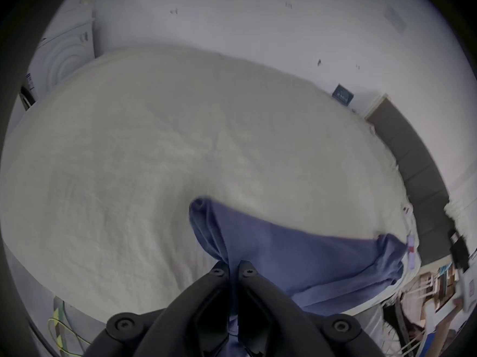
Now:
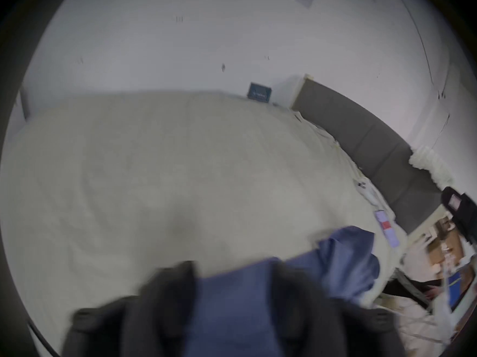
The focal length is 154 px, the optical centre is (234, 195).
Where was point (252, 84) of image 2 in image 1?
[339, 85]
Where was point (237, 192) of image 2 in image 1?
[342, 182]
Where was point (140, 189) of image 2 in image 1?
[285, 157]
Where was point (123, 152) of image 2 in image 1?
[260, 117]
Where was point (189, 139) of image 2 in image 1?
[308, 126]
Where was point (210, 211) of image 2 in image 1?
[330, 190]
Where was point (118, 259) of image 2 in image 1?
[276, 208]
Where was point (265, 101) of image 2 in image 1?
[345, 104]
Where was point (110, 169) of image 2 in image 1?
[253, 129]
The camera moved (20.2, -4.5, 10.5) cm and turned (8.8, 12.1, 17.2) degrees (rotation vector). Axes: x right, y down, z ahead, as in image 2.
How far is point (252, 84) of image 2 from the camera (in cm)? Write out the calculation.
Match in image 1: (339, 85)
Lens distortion: too large to triangulate
Depth ~ 90.4 cm
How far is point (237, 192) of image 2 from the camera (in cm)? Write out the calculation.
Match in image 1: (342, 182)
Lens distortion: too large to triangulate
Depth ~ 32.6 cm
